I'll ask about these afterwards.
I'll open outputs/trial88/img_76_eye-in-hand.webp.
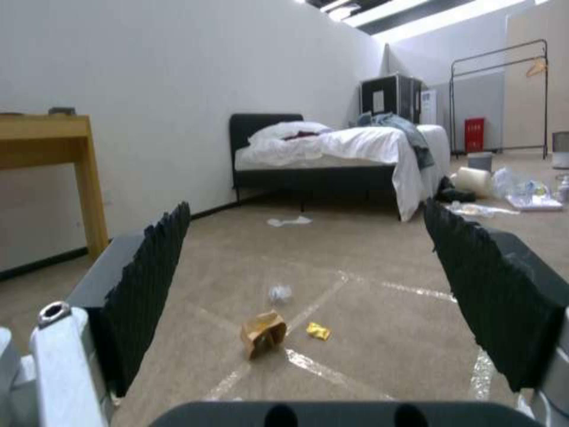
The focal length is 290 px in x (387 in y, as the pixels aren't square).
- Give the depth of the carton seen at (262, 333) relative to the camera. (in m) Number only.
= 0.97
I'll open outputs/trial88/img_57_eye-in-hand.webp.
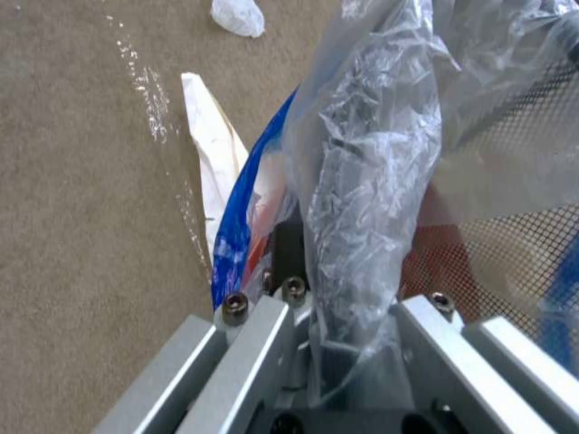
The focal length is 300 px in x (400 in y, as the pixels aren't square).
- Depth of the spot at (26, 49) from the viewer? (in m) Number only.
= 0.38
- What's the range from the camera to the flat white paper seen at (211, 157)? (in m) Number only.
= 0.40
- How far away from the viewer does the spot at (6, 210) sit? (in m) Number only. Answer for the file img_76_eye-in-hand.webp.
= 1.97
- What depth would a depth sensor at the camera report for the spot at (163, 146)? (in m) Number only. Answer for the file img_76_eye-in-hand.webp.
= 2.81
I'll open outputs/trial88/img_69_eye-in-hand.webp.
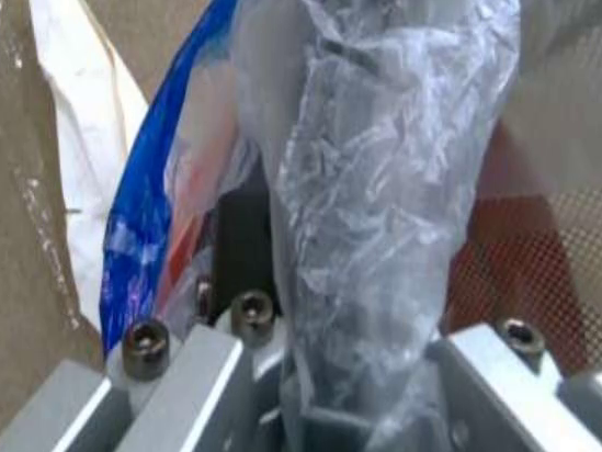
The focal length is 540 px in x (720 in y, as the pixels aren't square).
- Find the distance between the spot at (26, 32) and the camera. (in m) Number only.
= 0.44
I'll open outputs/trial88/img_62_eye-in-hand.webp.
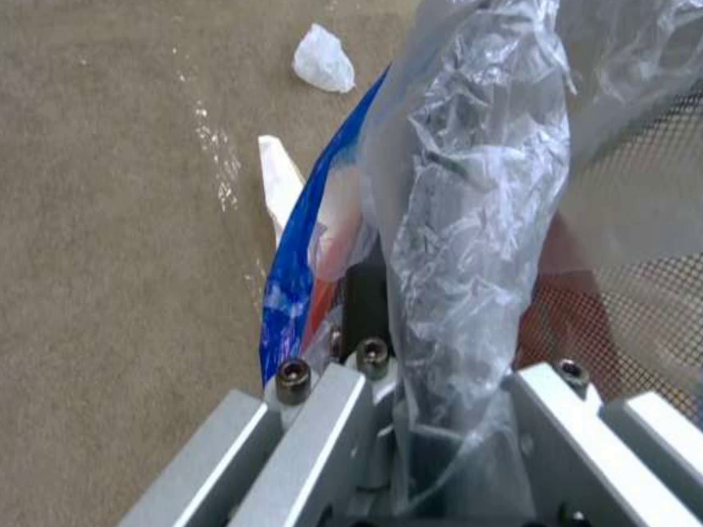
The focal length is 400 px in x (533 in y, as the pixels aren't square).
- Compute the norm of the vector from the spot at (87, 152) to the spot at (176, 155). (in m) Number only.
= 0.09
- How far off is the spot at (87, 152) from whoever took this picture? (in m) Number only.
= 0.46
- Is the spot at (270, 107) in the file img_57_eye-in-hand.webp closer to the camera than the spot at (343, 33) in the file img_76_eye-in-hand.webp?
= Yes
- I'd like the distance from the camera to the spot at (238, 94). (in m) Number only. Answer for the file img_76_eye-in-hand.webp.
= 3.52
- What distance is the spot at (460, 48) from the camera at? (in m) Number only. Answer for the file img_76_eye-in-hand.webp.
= 5.80
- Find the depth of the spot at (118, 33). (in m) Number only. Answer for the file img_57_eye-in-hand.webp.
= 0.44
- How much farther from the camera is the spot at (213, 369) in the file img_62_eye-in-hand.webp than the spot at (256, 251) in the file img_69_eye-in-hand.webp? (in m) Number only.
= 0.32
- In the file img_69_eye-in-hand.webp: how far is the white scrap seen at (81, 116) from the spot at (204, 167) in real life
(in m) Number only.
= 0.30
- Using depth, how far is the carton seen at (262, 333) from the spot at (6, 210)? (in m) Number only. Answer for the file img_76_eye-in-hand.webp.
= 2.12
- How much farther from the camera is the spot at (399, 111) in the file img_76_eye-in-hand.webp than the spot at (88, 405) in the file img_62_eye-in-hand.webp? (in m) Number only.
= 5.10
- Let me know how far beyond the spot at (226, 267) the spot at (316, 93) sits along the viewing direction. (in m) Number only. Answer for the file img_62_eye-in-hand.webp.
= 0.13
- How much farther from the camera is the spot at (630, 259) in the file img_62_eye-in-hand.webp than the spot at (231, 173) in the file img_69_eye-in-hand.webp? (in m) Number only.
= 0.07
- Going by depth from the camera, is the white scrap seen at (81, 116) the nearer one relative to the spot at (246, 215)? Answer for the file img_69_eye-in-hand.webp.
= No
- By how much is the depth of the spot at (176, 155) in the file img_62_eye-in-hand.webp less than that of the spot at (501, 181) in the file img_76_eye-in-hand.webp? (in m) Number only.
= 2.03
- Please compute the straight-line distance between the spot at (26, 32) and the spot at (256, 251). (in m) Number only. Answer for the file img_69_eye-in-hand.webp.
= 0.42
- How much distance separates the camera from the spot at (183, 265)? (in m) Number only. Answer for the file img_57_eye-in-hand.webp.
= 0.40
